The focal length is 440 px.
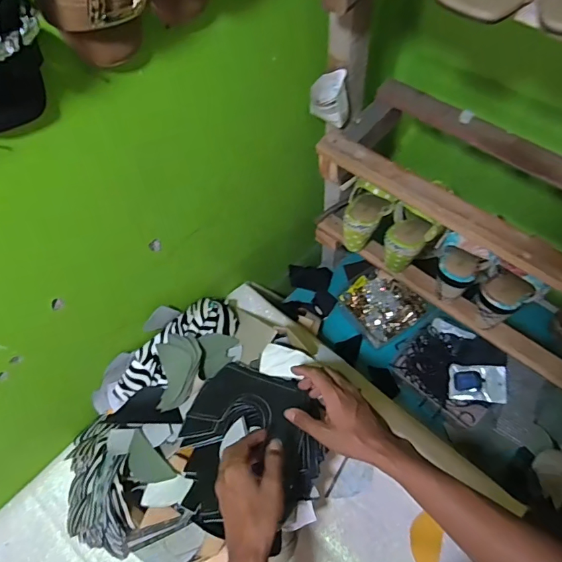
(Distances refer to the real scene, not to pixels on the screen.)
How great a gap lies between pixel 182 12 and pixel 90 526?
683mm

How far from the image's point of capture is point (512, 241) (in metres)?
0.560

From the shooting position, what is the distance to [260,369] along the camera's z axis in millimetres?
688

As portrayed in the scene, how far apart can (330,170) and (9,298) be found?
19.27 inches

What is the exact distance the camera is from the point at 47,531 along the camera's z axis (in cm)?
70.2

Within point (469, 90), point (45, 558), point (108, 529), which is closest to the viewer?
point (108, 529)

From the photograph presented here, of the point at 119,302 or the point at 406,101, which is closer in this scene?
the point at 119,302

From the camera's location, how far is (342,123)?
688mm

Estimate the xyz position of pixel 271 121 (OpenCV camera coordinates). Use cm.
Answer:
(-1.5, -25.0, 68.6)

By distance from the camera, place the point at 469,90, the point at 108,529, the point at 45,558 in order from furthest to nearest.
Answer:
1. the point at 469,90
2. the point at 45,558
3. the point at 108,529

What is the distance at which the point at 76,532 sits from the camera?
2.249ft

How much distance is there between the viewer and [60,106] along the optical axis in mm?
408

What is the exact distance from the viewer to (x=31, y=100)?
377 millimetres

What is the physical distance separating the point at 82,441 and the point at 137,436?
12.8cm

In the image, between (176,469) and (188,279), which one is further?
(188,279)

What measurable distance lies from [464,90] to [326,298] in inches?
20.04

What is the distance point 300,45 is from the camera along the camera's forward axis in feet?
1.978

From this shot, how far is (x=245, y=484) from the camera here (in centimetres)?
47.0

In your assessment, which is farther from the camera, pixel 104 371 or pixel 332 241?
pixel 332 241

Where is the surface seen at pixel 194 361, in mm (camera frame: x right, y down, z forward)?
(-146, 135, 734)

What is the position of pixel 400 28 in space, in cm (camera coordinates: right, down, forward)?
(21.6, -45.6, 78.8)

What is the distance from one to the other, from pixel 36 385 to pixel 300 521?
414 millimetres

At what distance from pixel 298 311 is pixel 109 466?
0.485 metres
